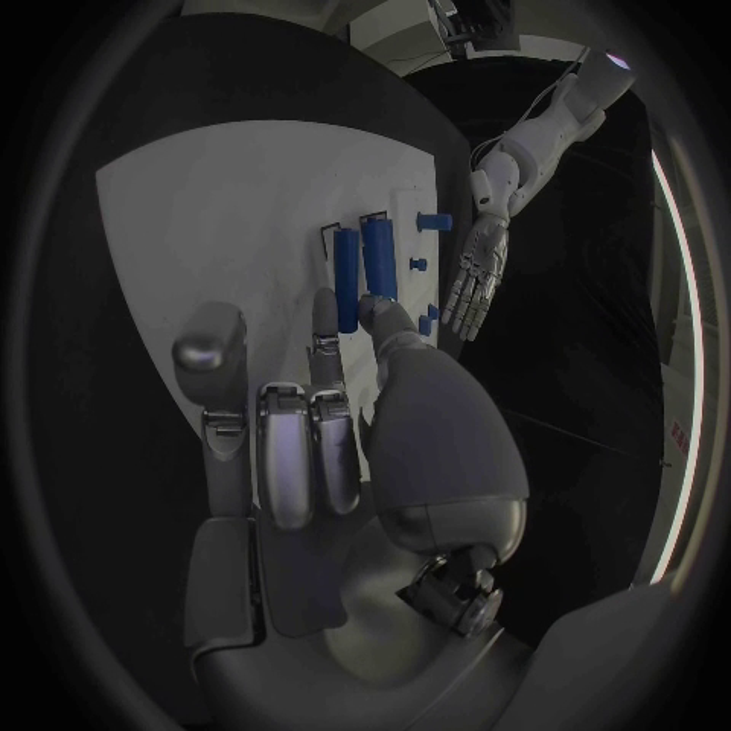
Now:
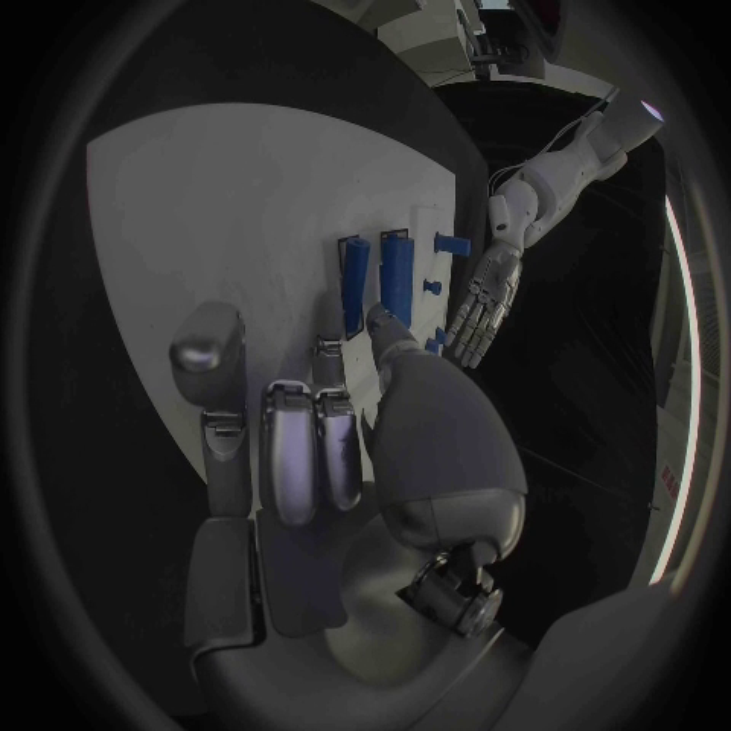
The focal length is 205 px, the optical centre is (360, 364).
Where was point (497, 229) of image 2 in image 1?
[480, 202]
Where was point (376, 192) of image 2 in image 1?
[355, 182]
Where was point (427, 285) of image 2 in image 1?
[413, 263]
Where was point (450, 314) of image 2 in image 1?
[443, 291]
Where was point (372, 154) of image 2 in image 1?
[348, 147]
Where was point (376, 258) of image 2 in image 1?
[359, 241]
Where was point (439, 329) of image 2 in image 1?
[431, 306]
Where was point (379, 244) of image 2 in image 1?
[360, 228]
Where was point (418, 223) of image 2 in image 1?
[398, 205]
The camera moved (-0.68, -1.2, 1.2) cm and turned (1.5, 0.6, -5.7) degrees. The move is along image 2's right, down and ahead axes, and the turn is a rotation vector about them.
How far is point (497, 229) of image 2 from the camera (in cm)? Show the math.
Match in image 1: (480, 202)
Lens distortion: too large to triangulate
Estimated depth ≈ 30.7 cm
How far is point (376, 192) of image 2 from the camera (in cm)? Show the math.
Match in image 1: (355, 182)
Lens distortion: too large to triangulate
Estimated depth ≈ 14.4 cm
